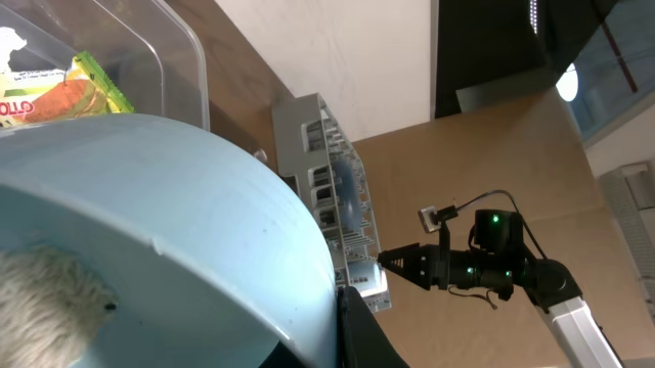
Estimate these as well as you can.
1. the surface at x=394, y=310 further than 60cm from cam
yes
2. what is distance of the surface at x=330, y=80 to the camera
81.6cm
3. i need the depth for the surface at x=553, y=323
47.5cm
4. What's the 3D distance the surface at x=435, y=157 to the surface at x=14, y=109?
105.4cm
